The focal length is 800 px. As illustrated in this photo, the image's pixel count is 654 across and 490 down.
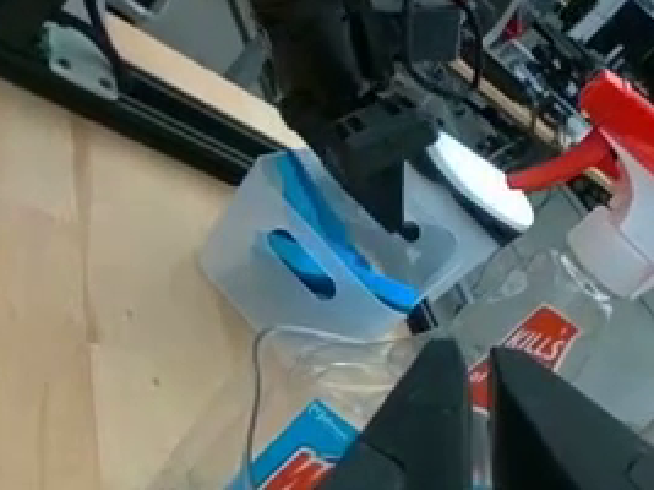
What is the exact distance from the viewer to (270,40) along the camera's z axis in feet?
1.460

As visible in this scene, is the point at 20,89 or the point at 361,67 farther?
the point at 20,89

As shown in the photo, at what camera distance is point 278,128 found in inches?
31.10

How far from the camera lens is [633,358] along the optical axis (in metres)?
4.161

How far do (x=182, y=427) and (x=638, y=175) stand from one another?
26.5 centimetres

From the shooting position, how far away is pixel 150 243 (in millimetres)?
515

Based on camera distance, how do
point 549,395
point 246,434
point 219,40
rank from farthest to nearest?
point 219,40, point 246,434, point 549,395

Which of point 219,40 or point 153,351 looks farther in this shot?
point 219,40

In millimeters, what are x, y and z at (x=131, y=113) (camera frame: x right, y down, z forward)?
(-137, -93, 577)

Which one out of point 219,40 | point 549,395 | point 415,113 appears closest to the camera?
point 549,395

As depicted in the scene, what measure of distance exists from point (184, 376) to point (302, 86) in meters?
0.174

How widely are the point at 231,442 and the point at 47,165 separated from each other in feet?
0.823

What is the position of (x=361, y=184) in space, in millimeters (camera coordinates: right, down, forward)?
(21, -35, 464)

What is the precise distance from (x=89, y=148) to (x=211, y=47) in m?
2.564

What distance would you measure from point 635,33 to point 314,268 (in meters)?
5.118

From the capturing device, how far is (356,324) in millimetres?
507

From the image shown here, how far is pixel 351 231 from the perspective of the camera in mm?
565

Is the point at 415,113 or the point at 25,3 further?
the point at 25,3

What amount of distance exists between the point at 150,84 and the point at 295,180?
16.7 cm

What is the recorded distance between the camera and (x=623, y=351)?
413.5cm

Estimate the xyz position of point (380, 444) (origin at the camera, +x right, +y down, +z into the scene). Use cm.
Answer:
(0.5, 1.8, 7.3)

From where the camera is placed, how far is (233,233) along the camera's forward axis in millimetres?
520

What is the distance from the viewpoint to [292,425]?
0.317 meters
